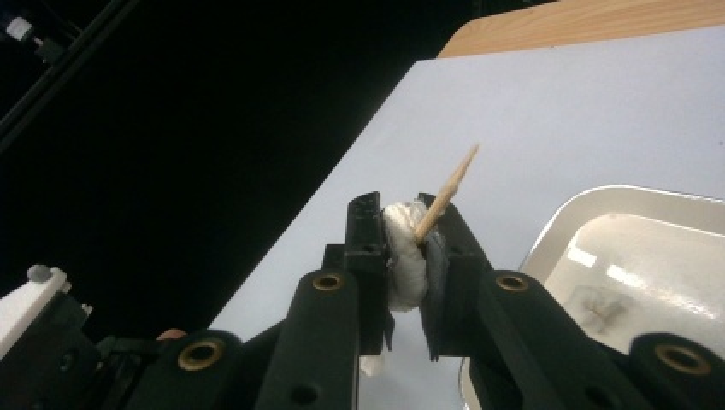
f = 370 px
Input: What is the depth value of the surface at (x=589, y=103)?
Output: 27.3cm
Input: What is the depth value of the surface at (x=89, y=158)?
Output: 81.5cm
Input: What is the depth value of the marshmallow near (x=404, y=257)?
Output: 9.3cm
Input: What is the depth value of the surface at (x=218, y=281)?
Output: 96.0cm
